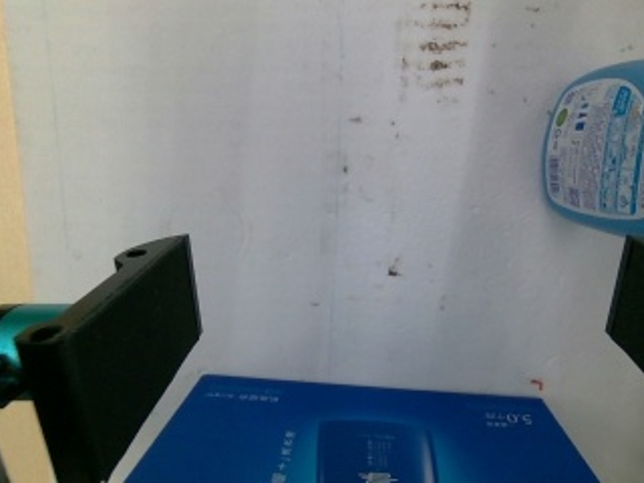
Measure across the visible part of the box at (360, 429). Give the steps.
Actual span ≈ 24.3 cm
Edges: (164, 429), (560, 429)
Span in the image = 560 - 164 = 396 px
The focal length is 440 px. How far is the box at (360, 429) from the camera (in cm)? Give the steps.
Distance = focal length * actual span / span in the image = 440 * 24.3 / 396 = 27.0 cm
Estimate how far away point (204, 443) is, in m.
0.238
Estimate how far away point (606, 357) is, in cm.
31.4
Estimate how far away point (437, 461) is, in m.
0.239
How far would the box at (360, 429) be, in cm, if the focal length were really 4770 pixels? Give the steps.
Distance = focal length * actual span / span in the image = 4770 * 24.3 / 396 = 292.7 cm
